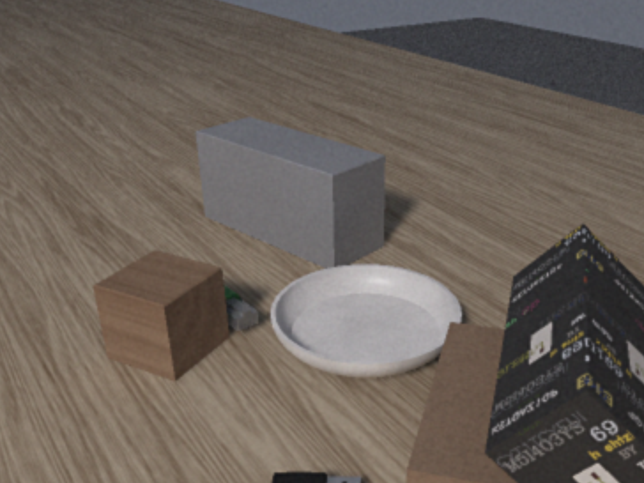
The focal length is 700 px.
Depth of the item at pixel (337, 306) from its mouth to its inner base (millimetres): 12 mm
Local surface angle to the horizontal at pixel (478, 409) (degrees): 0°
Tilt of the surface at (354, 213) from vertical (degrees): 0°
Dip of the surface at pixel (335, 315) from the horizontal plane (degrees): 0°
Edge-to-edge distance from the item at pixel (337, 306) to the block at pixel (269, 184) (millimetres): 19 mm
